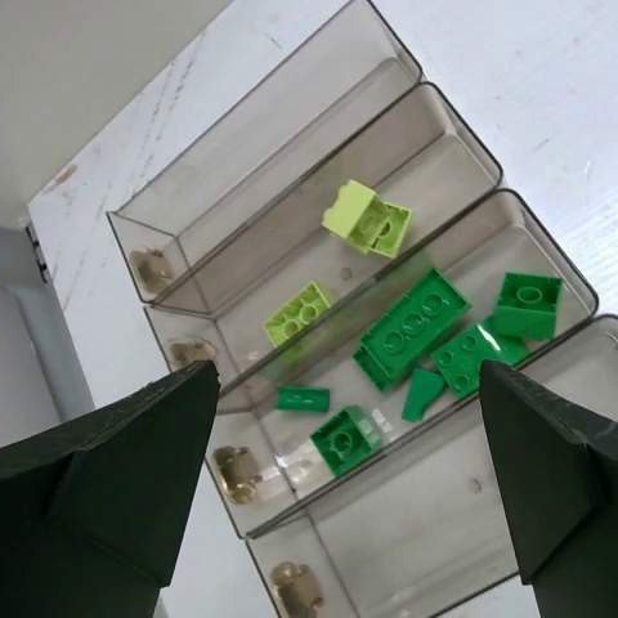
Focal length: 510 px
- In image coordinates, must the green brick at (528, 303) move up or down to reach the tray at (407, 540)?
= down
- left or right: which way does the tray at (407, 540) go to reach the green brick at (528, 303)?
= right
- width of the green brick at (528, 303) less than 4.6 centimeters? True or false?
= True
